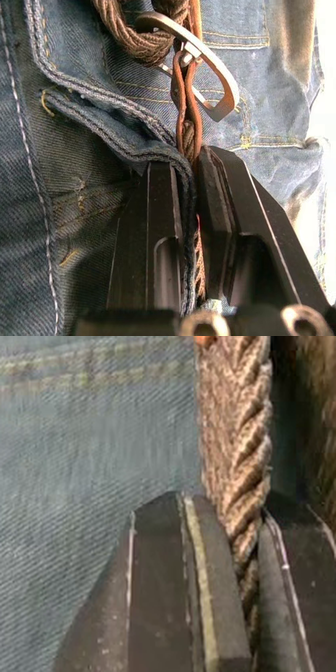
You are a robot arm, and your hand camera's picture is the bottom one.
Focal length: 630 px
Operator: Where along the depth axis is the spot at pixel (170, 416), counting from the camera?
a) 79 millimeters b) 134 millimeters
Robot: b)
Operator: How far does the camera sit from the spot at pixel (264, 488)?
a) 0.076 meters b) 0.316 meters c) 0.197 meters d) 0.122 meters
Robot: a)
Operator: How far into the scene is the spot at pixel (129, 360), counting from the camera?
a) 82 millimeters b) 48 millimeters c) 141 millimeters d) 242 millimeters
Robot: c)
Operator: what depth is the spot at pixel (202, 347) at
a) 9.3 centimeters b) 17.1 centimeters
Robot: a)
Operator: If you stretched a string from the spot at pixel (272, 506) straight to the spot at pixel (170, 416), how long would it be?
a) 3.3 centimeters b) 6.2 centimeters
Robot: b)
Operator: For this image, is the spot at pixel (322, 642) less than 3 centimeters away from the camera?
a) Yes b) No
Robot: b)
